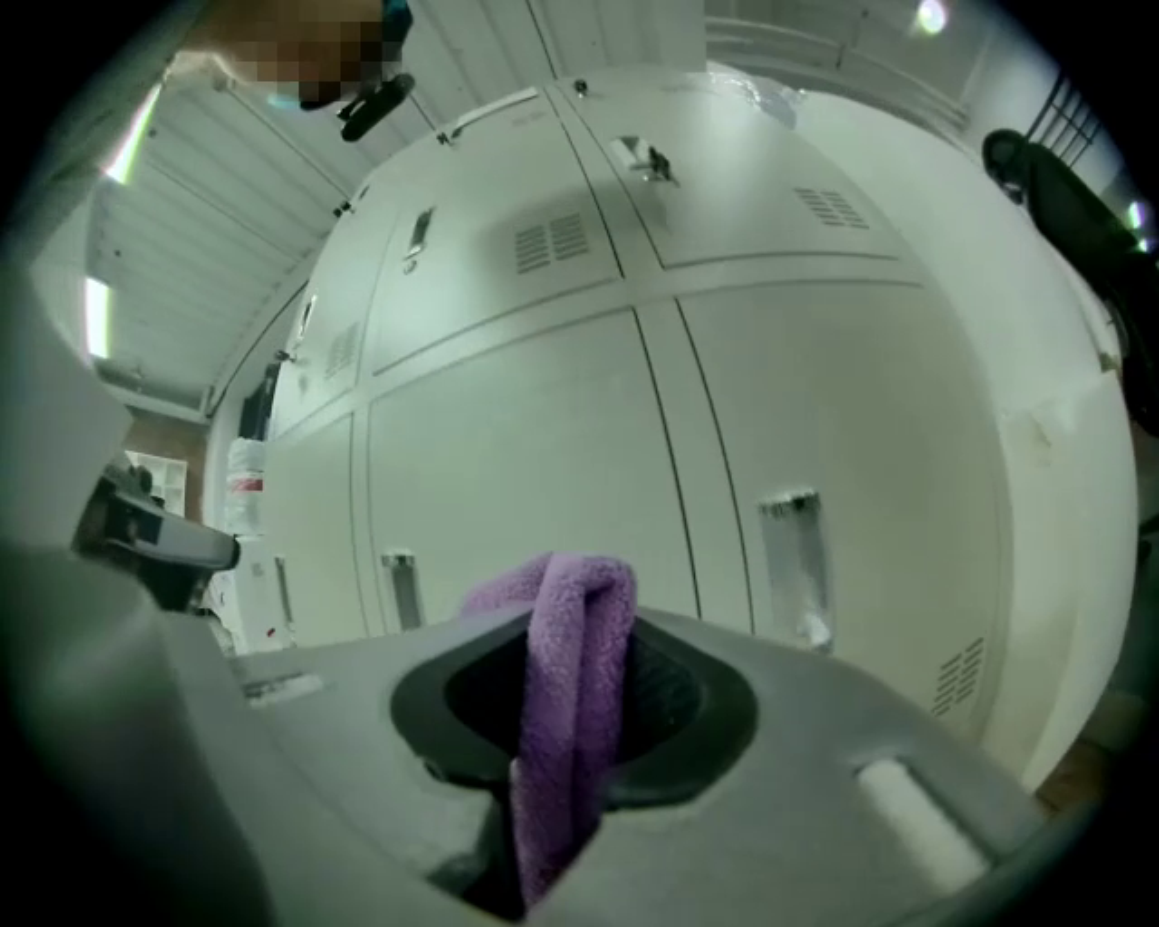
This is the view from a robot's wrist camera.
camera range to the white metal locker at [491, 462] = 0.189 m
